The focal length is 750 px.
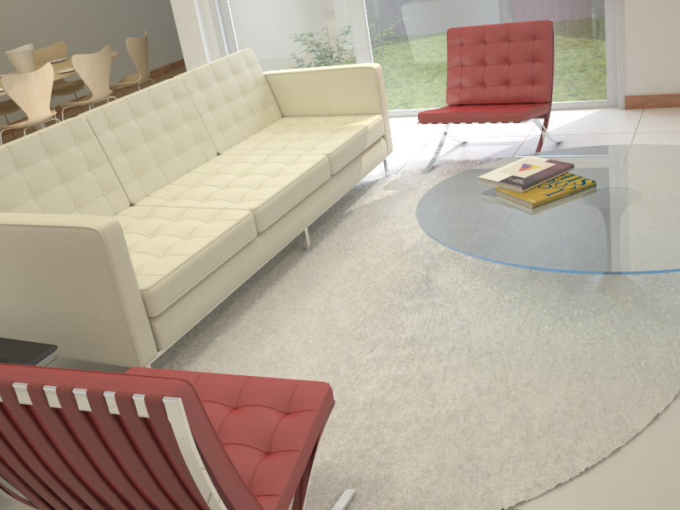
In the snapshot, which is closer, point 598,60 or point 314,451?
point 314,451

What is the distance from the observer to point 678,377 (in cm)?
252

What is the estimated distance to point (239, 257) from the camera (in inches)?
132

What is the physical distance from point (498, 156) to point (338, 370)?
2534mm

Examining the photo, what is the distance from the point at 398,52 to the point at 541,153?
2.76 metres

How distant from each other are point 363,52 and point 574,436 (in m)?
4.48

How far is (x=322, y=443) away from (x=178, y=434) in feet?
3.67

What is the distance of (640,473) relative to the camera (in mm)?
2163

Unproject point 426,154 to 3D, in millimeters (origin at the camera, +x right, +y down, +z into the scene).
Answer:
(601, -705, 5231)

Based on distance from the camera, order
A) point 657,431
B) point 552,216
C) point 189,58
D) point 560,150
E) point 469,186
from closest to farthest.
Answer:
point 657,431, point 552,216, point 469,186, point 560,150, point 189,58

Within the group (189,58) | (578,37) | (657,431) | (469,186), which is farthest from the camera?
(189,58)

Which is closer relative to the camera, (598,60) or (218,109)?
(218,109)

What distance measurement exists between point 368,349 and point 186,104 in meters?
2.00

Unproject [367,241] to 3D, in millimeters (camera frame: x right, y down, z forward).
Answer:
(146, -72, 3976)

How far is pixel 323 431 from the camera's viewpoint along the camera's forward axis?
6.68 feet

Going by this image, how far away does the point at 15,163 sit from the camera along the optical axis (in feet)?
10.6

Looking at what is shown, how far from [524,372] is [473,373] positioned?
0.18 m

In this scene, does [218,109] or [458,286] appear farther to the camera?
[218,109]

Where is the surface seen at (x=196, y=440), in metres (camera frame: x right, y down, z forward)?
(-0.28, 0.36, 1.47)

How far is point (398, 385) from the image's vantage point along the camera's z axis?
2731 millimetres

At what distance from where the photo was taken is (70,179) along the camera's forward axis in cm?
347

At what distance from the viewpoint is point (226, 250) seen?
3.23m

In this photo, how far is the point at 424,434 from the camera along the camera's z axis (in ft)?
8.07
